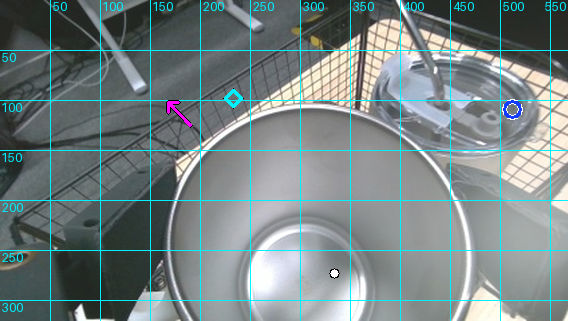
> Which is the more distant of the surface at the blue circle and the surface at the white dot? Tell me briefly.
The surface at the blue circle, I'd say.
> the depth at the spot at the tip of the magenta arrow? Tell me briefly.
Depth: 142.8 centimeters.
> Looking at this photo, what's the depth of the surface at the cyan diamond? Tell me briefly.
Maybe 131.0 centimeters.
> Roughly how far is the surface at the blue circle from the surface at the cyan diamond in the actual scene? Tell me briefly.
Somewhere around 123.1 centimeters.
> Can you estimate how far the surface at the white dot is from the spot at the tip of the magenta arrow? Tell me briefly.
About 148.5 centimeters.
